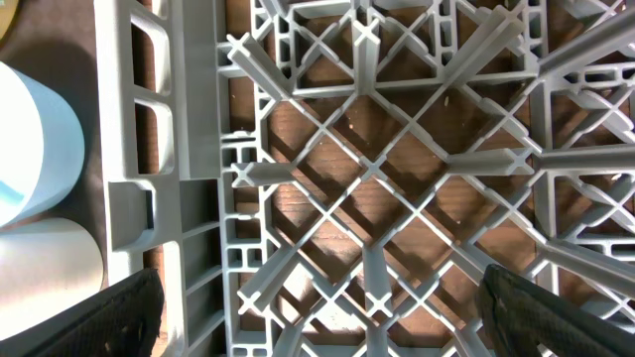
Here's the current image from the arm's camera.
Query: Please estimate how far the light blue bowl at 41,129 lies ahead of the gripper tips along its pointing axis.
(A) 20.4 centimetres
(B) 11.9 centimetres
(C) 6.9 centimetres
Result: (B)
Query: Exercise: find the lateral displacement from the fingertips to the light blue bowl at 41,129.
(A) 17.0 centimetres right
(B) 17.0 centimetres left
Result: (B)
